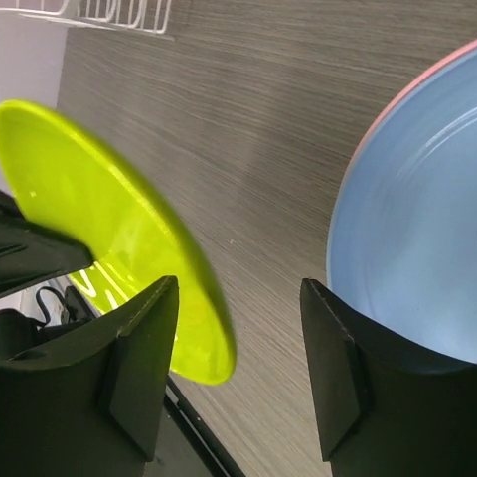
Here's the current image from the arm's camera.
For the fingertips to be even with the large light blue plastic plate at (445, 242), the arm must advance 4 centimeters.
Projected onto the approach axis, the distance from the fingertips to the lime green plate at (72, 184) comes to 5 centimeters.
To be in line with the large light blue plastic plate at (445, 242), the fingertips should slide 11 centimeters to the right.
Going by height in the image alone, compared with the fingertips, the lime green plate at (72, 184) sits higher.
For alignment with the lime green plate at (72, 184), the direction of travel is left.
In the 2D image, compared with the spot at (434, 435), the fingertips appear higher.
